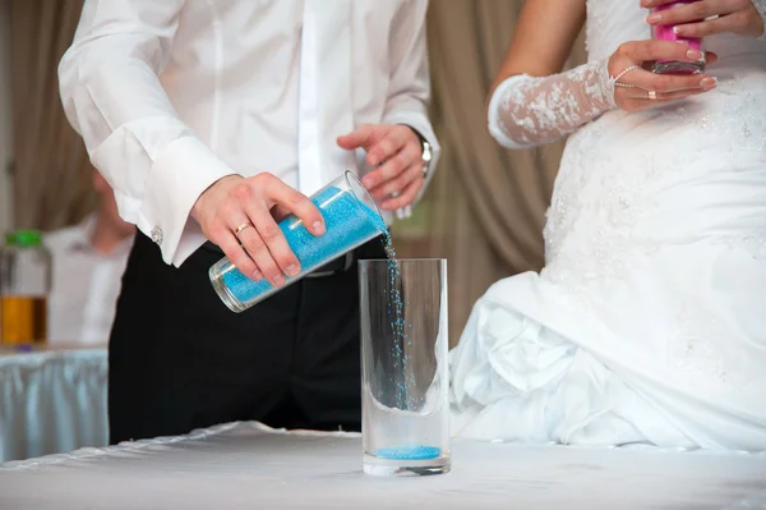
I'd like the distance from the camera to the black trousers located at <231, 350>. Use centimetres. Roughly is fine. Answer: Approximately 211 centimetres.
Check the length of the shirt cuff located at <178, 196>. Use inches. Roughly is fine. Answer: It's 6 inches long.
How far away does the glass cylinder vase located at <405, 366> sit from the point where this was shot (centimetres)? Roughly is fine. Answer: The depth is 154 centimetres.
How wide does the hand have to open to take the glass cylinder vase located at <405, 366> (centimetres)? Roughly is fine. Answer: Close to 9 centimetres.
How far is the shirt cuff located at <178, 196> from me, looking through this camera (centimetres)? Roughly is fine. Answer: About 177 centimetres.
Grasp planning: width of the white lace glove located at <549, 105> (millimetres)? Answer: Close to 84 millimetres.
